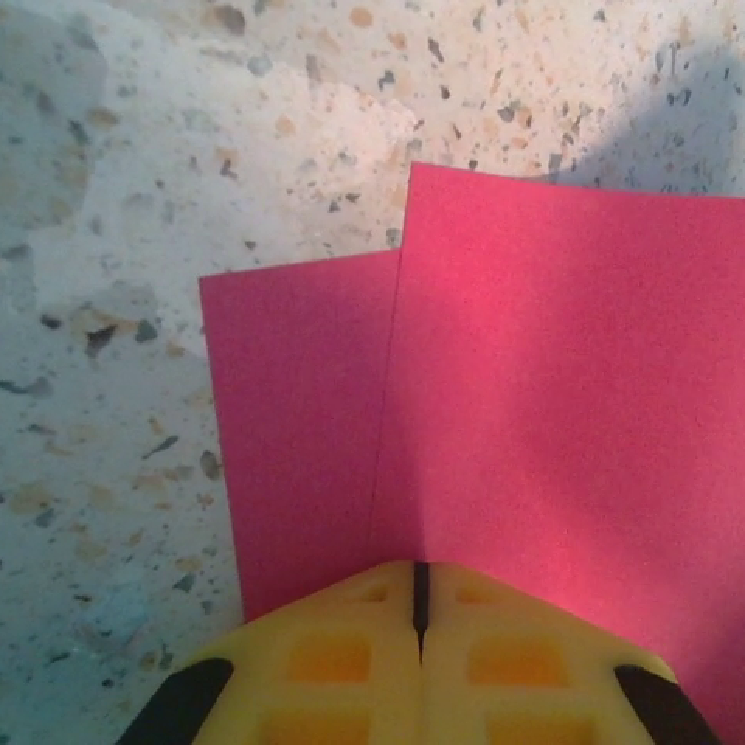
If the end effector should aim straight at the paper at x=609, y=419, what in-plane move is needed in centimetres?
That's 3.0 centimetres to the right and 2.2 centimetres up.
